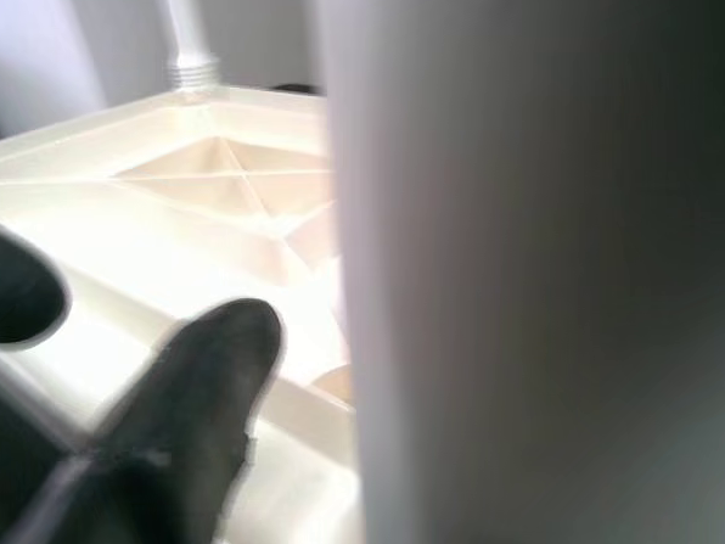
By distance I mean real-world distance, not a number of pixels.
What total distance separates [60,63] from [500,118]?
99.1 cm

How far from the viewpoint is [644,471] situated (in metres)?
0.08

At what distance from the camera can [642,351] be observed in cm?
7.1

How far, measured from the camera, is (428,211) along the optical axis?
77 mm

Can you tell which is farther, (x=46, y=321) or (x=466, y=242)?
(x=46, y=321)

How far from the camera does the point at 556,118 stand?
0.06m

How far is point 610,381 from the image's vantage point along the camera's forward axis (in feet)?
0.25

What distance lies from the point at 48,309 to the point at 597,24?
4.49 inches

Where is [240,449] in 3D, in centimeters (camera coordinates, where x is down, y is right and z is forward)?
(2.7, -1.9, 7.6)

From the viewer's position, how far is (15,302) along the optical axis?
10.1cm

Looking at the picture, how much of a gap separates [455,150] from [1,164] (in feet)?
1.21

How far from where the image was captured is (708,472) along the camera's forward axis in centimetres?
7.6

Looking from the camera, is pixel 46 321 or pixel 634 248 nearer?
pixel 634 248

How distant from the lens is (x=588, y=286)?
6.6 cm

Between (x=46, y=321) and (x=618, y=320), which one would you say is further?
(x=46, y=321)

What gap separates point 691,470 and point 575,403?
2.2 centimetres

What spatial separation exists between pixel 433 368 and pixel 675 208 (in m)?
0.04

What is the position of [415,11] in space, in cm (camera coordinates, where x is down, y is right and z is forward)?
(-5.2, 1.1, 9.7)

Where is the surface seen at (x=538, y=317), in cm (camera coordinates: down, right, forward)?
(0.6, 2.5, 6.9)

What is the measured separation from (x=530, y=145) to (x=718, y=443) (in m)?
0.05

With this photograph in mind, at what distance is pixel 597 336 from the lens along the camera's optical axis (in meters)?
0.07
